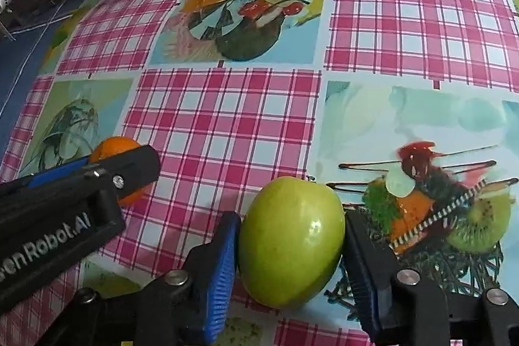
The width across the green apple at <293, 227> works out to 3.6 centimetres.
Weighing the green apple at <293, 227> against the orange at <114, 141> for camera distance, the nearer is the green apple.
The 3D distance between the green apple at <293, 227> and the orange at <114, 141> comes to 10.5 centimetres.
